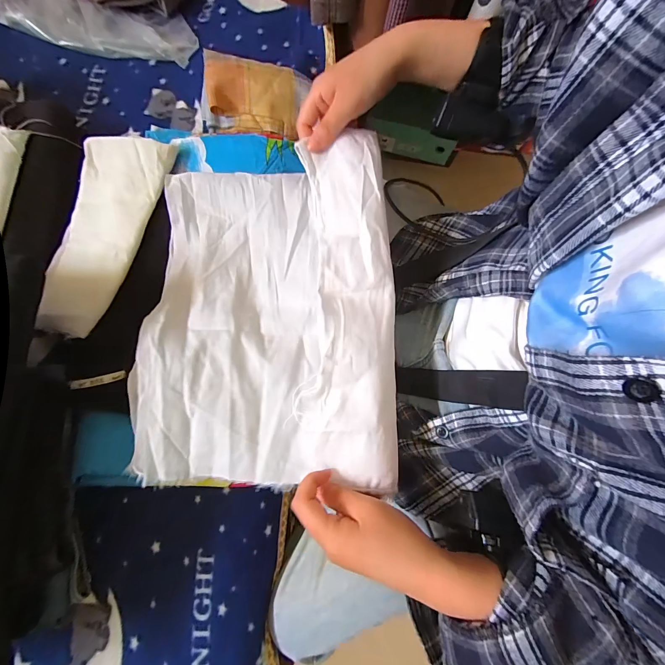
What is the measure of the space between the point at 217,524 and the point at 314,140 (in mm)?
459

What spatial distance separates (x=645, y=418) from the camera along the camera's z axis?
0.145 metres

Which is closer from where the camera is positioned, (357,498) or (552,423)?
(552,423)

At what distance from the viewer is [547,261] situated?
218 mm

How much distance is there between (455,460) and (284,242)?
0.302m

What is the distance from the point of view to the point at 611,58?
170 mm

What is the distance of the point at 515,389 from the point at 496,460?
0.244 ft

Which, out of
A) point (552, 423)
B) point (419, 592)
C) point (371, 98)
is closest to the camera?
point (552, 423)

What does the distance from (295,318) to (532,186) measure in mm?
246

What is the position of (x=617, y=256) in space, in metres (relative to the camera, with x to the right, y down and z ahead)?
(0.164, -0.044, 0.185)

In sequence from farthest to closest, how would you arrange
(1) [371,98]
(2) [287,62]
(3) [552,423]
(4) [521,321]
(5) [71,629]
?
(2) [287,62]
(5) [71,629]
(1) [371,98]
(4) [521,321]
(3) [552,423]

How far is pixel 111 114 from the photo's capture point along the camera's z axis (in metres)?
0.503

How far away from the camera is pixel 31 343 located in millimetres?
407

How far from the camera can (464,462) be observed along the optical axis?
30.5cm

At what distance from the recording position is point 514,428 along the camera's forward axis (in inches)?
10.43

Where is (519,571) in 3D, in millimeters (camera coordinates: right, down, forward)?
(131, 168, 226)

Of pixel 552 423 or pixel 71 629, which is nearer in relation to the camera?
pixel 552 423

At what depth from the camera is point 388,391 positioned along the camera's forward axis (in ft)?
0.956

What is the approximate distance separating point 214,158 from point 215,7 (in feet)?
1.022

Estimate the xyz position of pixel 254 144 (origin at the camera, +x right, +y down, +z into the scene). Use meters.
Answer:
(-0.111, -0.268, 0.457)

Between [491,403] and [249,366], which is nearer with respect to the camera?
[491,403]

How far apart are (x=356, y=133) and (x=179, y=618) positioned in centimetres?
57.5

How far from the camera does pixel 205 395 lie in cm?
33.4
